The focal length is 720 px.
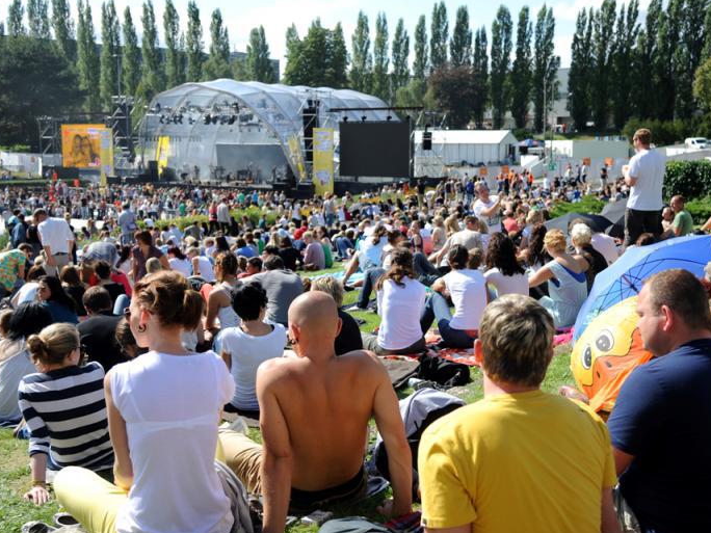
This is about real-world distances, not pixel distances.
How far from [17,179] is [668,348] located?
53623 millimetres

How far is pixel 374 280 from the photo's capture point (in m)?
9.53

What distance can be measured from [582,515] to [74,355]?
301 centimetres

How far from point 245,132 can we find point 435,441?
4357 centimetres

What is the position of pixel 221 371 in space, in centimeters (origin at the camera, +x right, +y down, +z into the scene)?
(-56, 44, 302)

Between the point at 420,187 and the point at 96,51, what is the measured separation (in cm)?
5616

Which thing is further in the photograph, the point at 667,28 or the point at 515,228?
the point at 667,28

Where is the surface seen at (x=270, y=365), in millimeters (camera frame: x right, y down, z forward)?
(-362, 423, 3083)

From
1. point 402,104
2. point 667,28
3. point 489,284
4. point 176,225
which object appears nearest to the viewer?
point 489,284

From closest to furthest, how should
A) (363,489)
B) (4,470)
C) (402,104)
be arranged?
(363,489)
(4,470)
(402,104)

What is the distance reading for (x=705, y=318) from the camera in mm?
2502

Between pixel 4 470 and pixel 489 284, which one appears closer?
pixel 4 470

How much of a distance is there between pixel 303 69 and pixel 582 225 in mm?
65080

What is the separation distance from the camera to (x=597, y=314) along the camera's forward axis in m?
5.18

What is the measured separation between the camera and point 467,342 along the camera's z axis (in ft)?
22.9

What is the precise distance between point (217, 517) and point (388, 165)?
31299mm

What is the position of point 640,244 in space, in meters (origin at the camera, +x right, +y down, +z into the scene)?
(2.91, -0.22, 7.24)

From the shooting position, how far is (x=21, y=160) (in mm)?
54702

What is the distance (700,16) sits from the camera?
60259mm

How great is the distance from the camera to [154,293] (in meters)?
2.97

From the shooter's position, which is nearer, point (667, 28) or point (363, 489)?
point (363, 489)

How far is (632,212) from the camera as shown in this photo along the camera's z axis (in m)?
8.56

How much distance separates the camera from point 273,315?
291 inches
